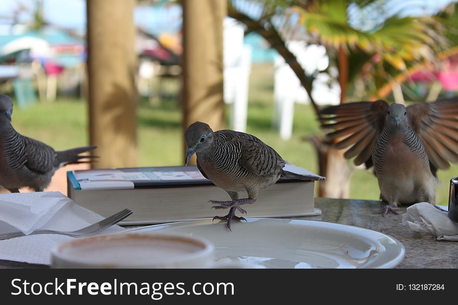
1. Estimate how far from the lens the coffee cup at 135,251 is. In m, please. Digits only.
0.474
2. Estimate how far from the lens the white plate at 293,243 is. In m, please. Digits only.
0.641
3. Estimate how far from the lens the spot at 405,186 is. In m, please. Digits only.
0.830
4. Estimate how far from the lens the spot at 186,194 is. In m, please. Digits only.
0.746
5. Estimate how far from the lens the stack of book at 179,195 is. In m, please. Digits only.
0.744
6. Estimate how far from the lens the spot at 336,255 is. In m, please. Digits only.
0.615
